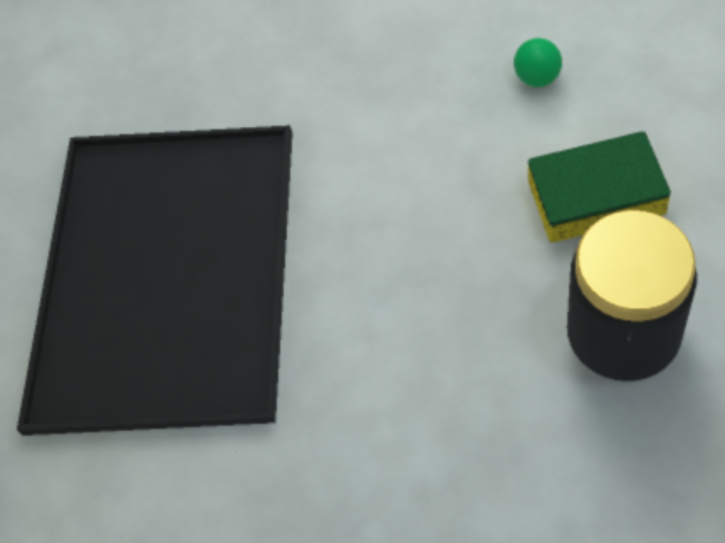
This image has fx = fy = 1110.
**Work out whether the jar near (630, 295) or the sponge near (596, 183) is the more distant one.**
the sponge

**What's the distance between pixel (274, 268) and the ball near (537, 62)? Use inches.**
10.4 inches

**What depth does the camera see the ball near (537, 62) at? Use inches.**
34.5 inches

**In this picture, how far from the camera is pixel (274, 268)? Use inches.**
33.4 inches

